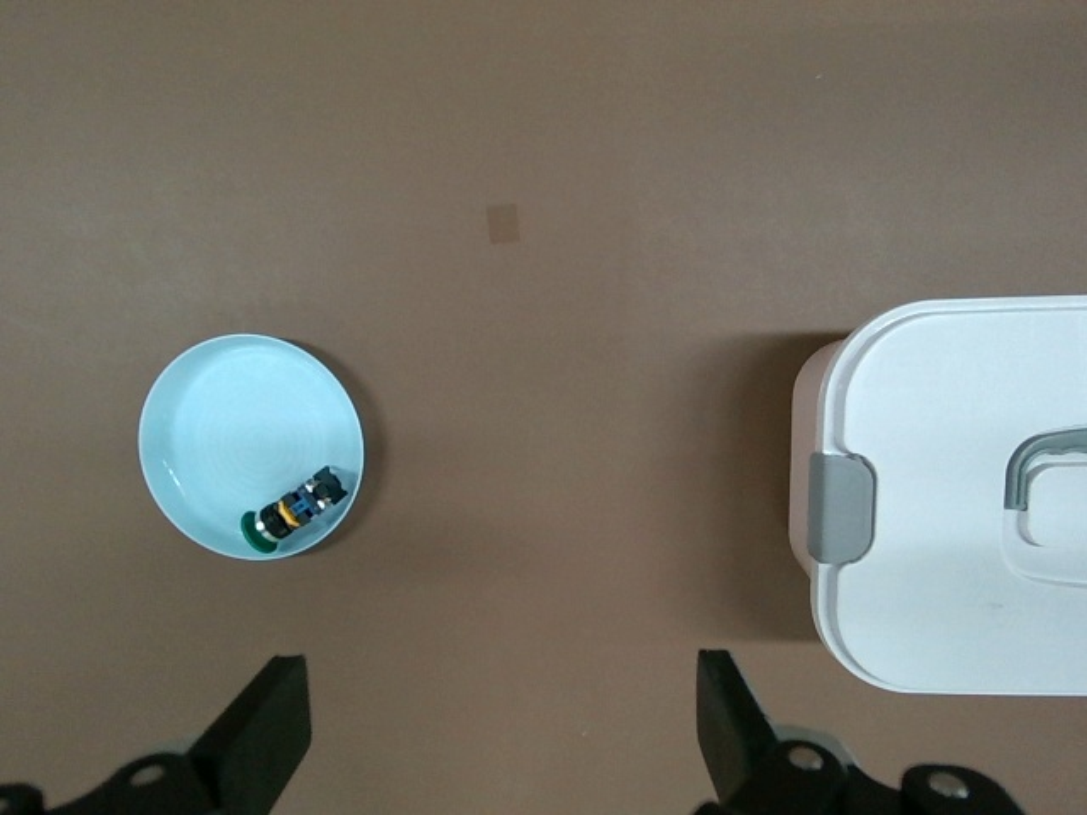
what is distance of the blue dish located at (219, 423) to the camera Approx. 544 millimeters
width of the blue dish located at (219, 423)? Approx. 185 millimeters
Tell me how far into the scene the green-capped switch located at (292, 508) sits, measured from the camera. Approx. 512 millimeters
